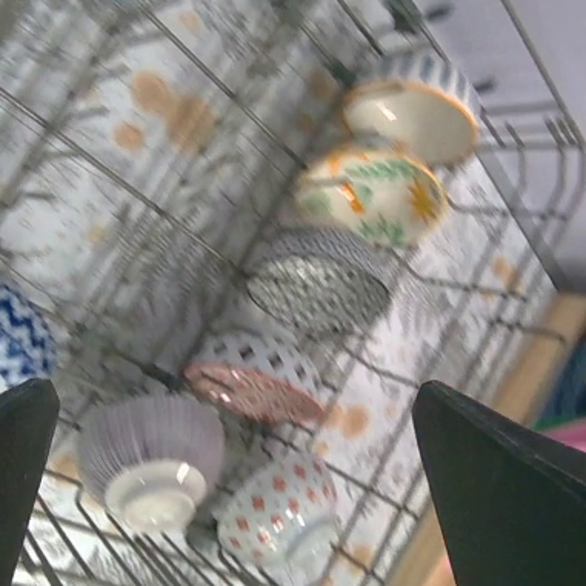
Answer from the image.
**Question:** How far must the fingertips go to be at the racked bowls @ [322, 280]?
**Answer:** 35.5 centimeters

